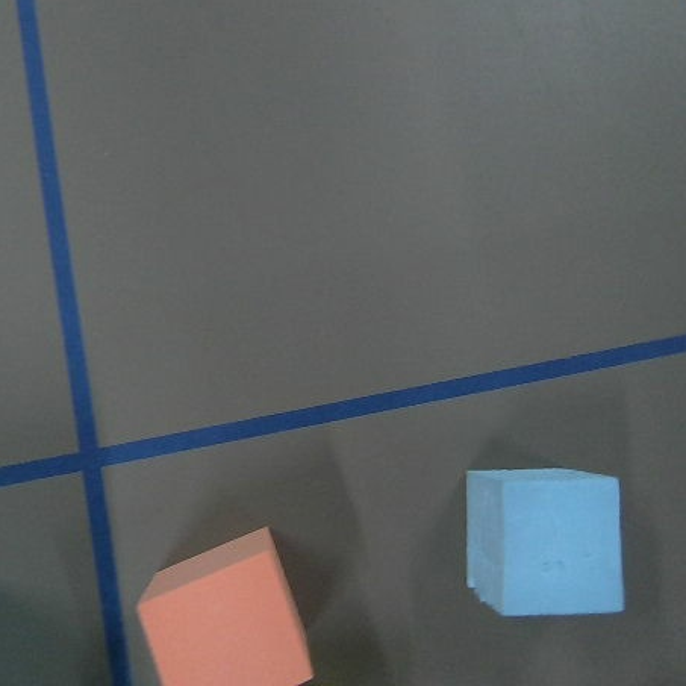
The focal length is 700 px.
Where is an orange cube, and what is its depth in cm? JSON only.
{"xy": [217, 614], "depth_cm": 31.3}
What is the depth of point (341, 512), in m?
0.380
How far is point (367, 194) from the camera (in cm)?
39.8
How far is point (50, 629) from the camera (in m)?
0.361
